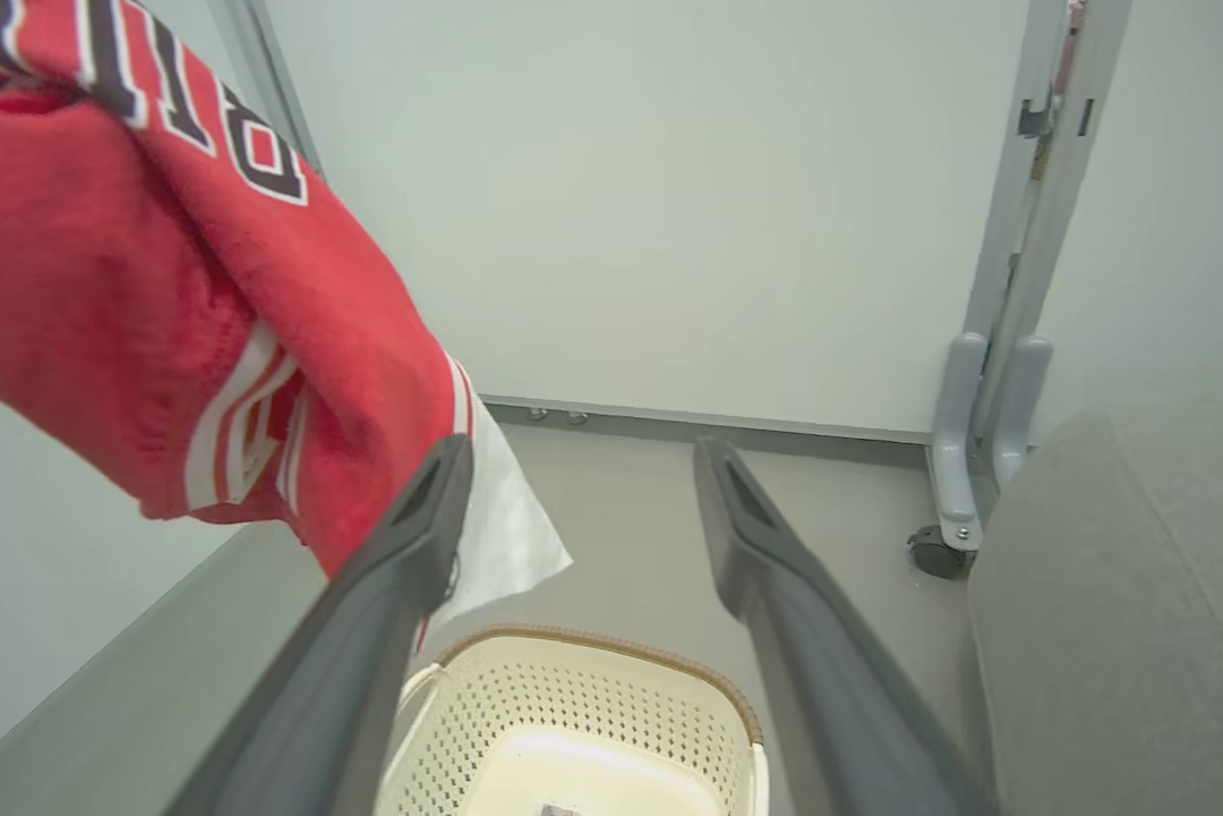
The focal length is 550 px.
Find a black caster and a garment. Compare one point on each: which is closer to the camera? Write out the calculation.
Black caster: at (937, 557), depth ≈ 68.8 cm
Garment: at (140, 275), depth ≈ 11.7 cm
Comparison: 11.7 < 68.8
Closer: garment
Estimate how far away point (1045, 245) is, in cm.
61.6
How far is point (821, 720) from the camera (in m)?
0.061
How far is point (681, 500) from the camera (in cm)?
89.9
